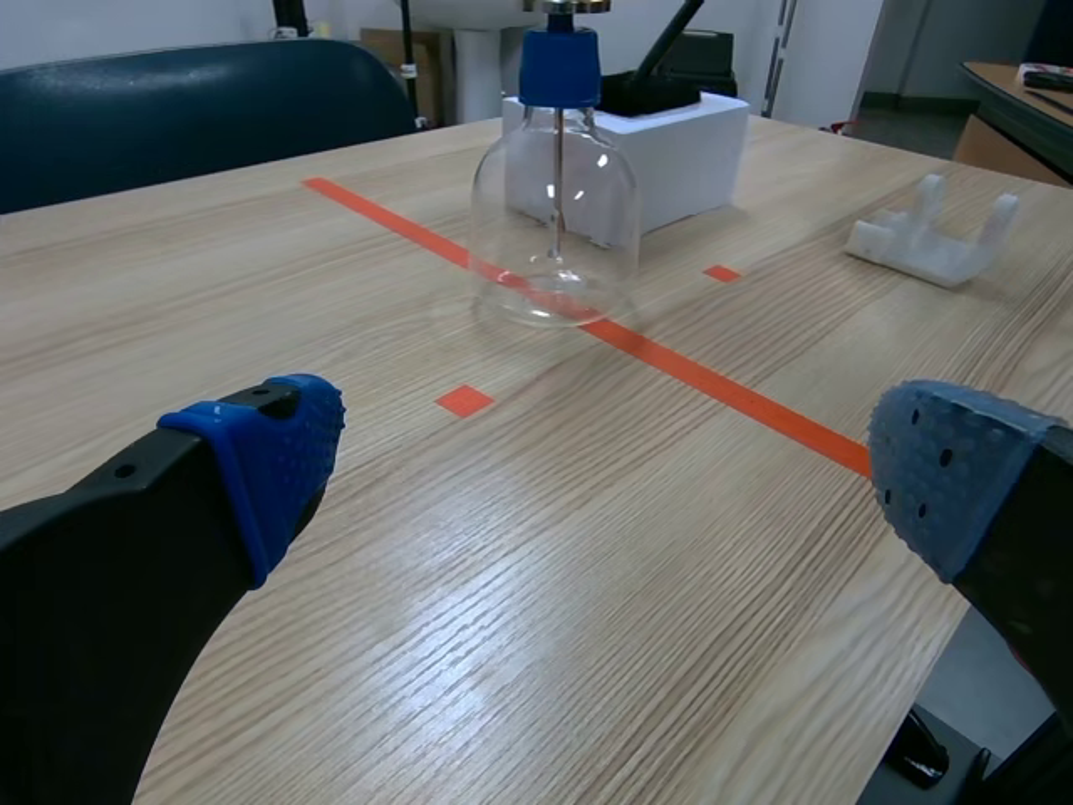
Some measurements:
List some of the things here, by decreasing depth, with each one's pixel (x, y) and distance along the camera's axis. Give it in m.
1. cardboard box: [388, 44], 2.456 m
2. black device: [701, 59], 2.346 m
3. black device: [409, 69], 1.877 m
4. dark blue chair: [71, 131], 0.547 m
5. white box: [686, 161], 0.477 m
6. black device: [636, 93], 0.458 m
7. white plastic holder: [907, 242], 0.432 m
8. clear glass bottle: [554, 235], 0.328 m
9. orange tape strip: [463, 401], 0.309 m
10. orange tape strip: [813, 435], 0.300 m

